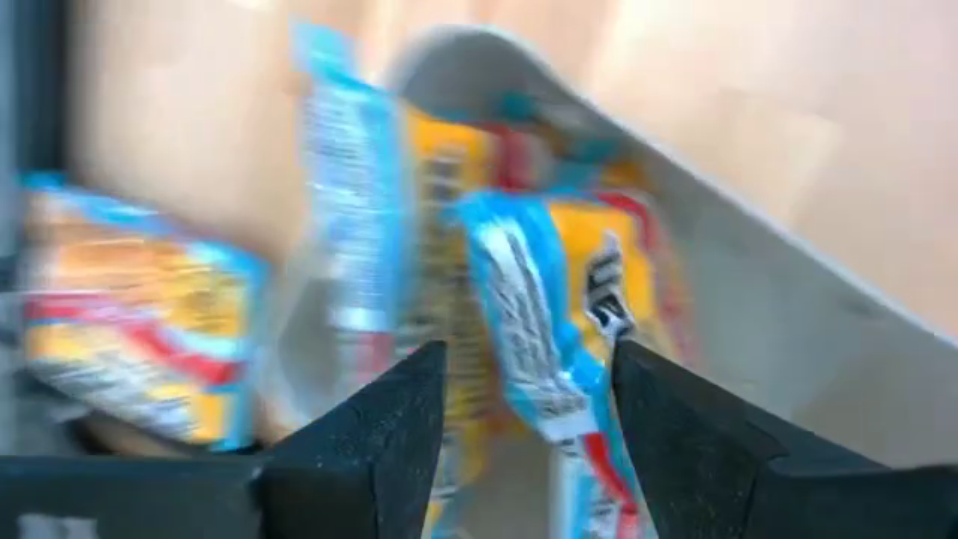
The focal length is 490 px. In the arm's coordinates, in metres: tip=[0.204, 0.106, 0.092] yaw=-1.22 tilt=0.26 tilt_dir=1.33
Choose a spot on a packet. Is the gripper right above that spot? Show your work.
Packet: at (141, 294)
Going straight down, the gripper lands at: (528, 358)
Gap right in the picture ≈ -0.197 m
Gap up in the picture ≈ -0.013 m (measured parallel to the ground, though from here the point appears above the landing spot)
Picture right, in the arm's axes = (cos(yaw), sin(yaw)) = (cos(-1.22), sin(-1.22)) = (0.344, -0.939)
Picture up, in the arm's axes = (-sin(yaw), cos(yaw)) = (0.939, 0.344)
Move = gap right · picture right + gap up · picture up = -0.197 · (0.344, -0.939) + (-0.013) · (0.939, 0.344) = (-0.080, 0.181) m
Target = tip + move = (0.204, 0.106) + (-0.080, 0.181) = (0.124, 0.287) m
Length of the move = √((-0.080)² + 0.181²) = 0.198 m
Lined up (within 0.02 m)? 0.198 ≥ 0.02, so no
